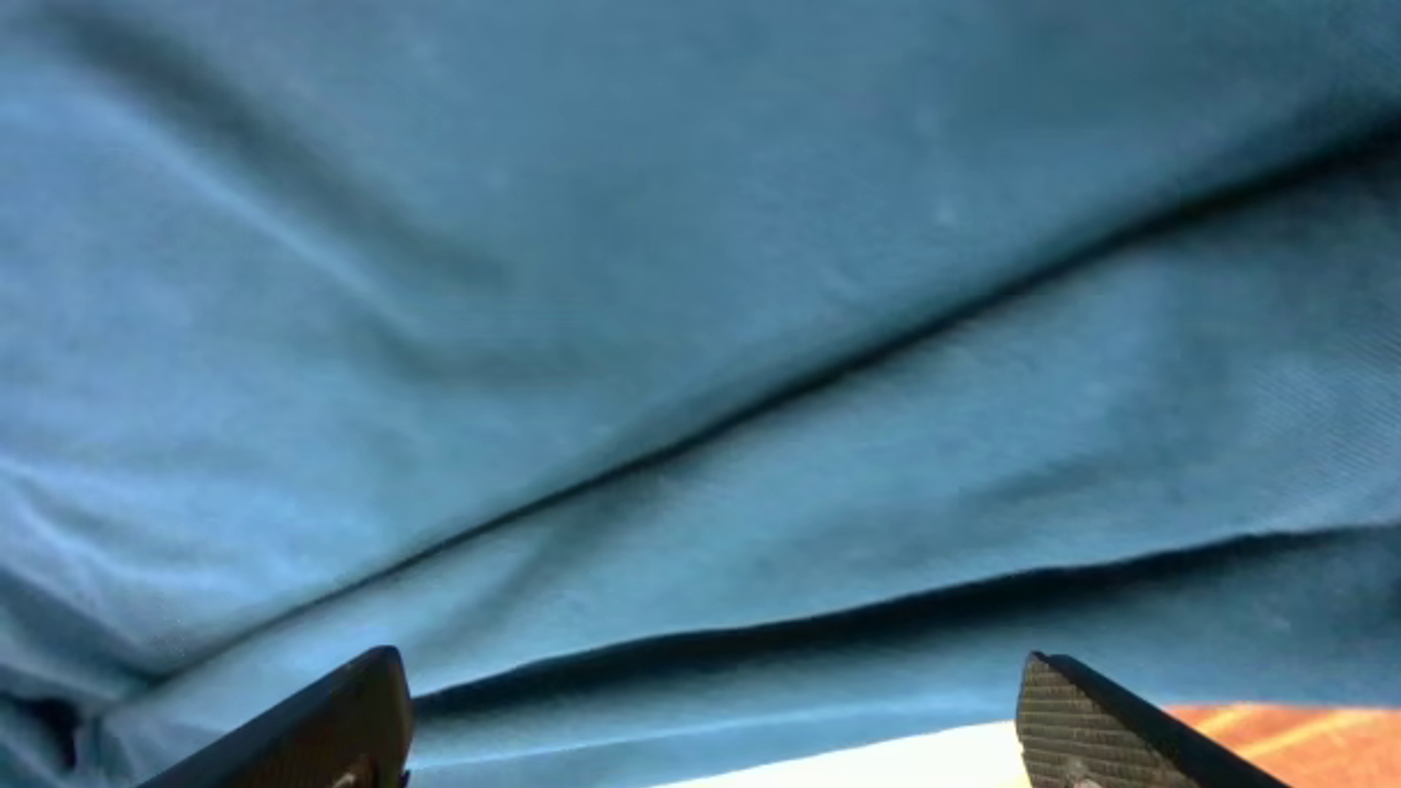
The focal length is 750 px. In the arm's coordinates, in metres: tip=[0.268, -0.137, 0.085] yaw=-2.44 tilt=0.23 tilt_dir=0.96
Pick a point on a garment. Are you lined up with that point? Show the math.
Garment: pixel (724, 365)
Spot straight below the gripper: (823, 376)
Error right in the picture ≈ -0.025 m
Error up in the picture ≈ 0.000 m
Picture right, in the arm's axes = (cos(yaw), sin(yaw)) = (cos(-2.44), sin(-2.44)) = (-0.764, -0.645)
Picture up, in the arm's axes = (-sin(yaw), cos(yaw)) = (0.645, -0.764)
Move = error right × picture right + error up × picture up = -0.025 × (-0.764, -0.645) + 0.000 × (0.645, -0.764) = (0.019, 0.016) m
New position = tip + move = (0.268, -0.137) + (0.019, 0.016) = (0.287, -0.121) m
Distance to move = √(0.019² + 0.016²) = 0.025 m
Lined up (within 0.02 m)? 0.025 ≥ 0.02, so no
